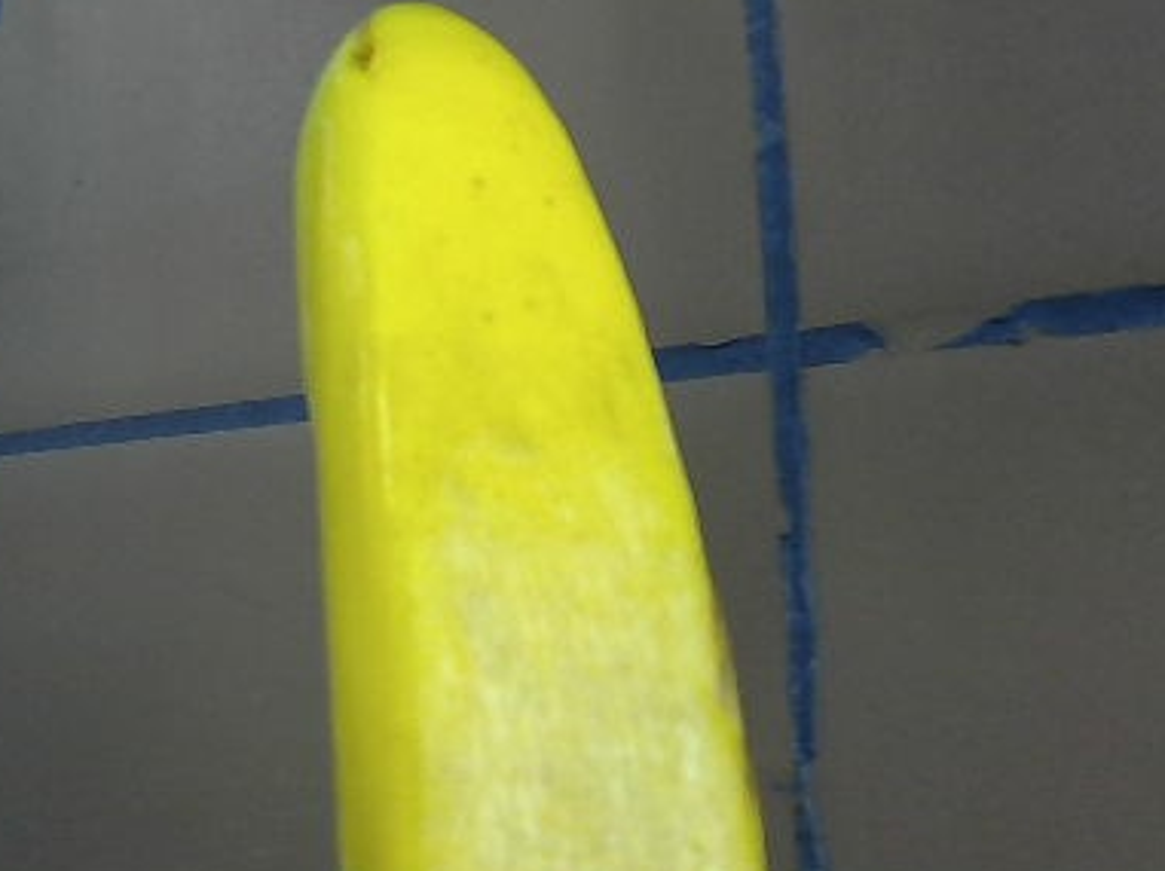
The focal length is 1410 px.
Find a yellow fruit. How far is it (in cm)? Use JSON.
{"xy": [539, 744], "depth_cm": 11.8}
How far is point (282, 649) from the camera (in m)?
0.48
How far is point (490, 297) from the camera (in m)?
0.14
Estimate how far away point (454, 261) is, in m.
0.14
